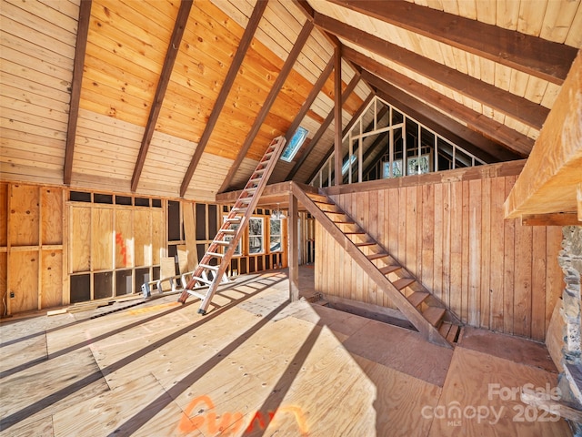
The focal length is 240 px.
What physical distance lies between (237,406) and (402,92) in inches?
220

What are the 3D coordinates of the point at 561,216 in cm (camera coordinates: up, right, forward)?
(2, 194, 169)

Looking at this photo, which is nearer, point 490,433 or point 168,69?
point 490,433

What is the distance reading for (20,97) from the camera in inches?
125

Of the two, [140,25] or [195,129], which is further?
[195,129]

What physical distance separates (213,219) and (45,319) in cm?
384

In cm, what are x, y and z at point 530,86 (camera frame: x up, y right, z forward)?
(111, 202, 198)

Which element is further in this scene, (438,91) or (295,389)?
(438,91)

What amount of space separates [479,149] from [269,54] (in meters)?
4.47

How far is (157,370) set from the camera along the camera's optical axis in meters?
2.42

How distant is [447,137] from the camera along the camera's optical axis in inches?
194

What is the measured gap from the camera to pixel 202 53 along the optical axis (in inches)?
151

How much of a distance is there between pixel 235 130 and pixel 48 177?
3.39m

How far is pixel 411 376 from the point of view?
2.30 m

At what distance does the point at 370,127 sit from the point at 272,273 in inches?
216

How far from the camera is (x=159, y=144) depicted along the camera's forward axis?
4.56 m

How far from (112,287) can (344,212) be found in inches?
199

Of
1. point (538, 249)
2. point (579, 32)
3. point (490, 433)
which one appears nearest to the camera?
point (579, 32)

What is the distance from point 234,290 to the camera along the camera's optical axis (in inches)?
212

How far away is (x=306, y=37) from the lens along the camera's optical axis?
14.2ft

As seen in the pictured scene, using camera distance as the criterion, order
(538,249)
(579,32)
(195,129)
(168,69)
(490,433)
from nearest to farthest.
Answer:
(579,32), (490,433), (538,249), (168,69), (195,129)

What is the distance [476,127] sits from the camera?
3203mm

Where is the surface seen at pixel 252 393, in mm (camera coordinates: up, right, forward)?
(-1546, -341, 2082)
